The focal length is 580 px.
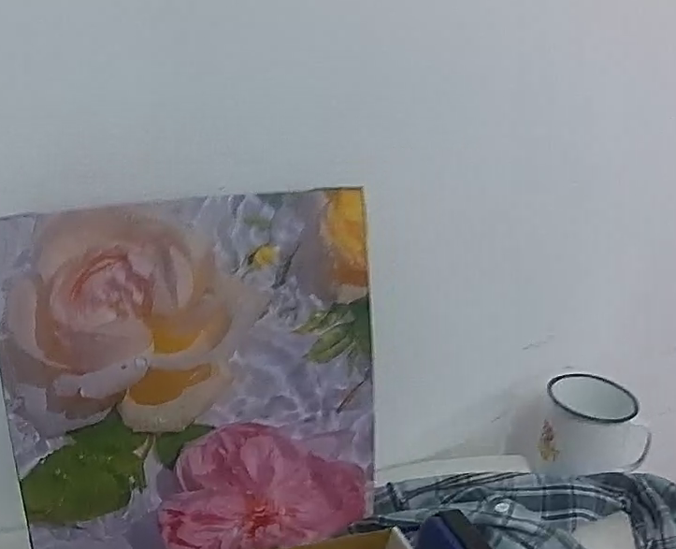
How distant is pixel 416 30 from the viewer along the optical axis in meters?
0.489

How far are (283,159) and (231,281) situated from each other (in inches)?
4.37

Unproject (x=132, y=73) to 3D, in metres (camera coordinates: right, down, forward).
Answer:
(-0.147, -0.157, 0.400)

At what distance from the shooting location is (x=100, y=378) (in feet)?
1.316

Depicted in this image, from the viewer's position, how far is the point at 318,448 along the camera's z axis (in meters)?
0.465

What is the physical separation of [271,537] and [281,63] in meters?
0.395

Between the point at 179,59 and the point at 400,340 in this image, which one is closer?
the point at 179,59

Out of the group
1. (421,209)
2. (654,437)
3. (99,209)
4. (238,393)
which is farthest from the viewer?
(654,437)

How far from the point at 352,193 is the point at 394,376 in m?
0.195

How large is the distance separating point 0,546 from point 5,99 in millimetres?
395

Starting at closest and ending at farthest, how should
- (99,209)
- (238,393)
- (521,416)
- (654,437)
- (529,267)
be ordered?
(99,209)
(238,393)
(529,267)
(521,416)
(654,437)

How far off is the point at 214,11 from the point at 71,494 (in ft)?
1.319

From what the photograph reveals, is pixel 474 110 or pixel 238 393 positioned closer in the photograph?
pixel 238 393

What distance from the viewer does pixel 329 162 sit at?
0.482 meters

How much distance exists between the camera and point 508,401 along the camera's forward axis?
64.7cm

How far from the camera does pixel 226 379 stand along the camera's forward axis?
1.430 ft

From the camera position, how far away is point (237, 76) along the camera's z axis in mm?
434

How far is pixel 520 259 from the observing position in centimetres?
59.6

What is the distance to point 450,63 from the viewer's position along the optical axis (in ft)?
1.673

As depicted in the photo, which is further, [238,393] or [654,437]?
[654,437]

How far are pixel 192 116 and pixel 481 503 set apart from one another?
1.353ft

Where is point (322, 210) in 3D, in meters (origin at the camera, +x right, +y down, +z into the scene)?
(-0.012, -0.051, 0.460)

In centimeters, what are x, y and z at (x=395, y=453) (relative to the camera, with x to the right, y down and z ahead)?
(6.7, 18.6, 59.4)
